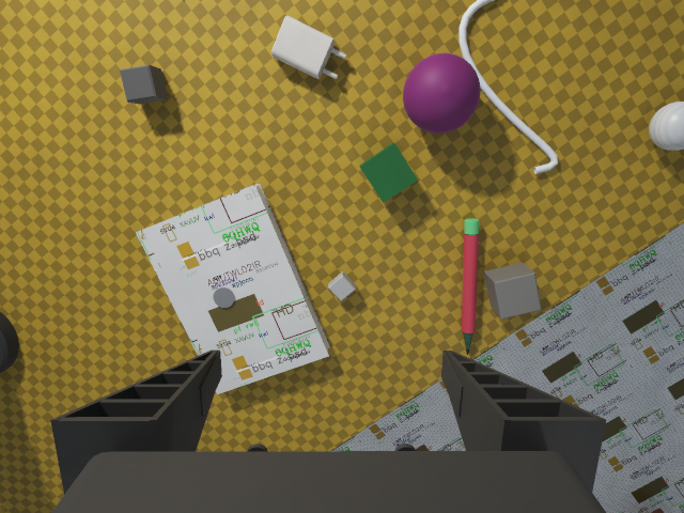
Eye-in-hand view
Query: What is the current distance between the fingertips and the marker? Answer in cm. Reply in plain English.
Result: Around 32.4 cm, I'd say.
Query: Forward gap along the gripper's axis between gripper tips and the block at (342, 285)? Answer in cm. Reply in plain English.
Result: Something like 29.0 cm.
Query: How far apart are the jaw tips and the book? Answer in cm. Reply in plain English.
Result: The book is 30.7 cm away.
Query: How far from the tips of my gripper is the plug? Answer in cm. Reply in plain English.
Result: 33.0 cm away.
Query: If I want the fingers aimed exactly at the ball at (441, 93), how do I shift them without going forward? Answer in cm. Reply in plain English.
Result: Shift it 8.9 cm right and 11.1 cm up.
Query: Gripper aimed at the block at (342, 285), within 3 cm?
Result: No.
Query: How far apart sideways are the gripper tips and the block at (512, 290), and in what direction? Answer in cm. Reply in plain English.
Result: It comes to 17.2 cm right.
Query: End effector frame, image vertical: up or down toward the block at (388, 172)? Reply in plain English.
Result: Direction: up.
